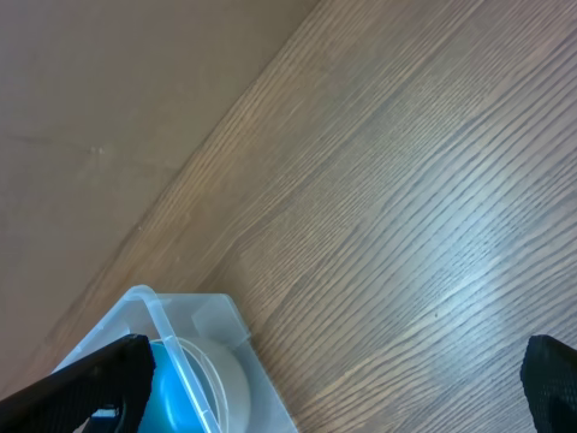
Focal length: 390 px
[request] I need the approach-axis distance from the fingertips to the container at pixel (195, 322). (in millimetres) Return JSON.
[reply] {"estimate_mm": 309}
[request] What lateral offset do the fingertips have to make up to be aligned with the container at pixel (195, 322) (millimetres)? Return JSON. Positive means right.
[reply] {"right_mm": -171}
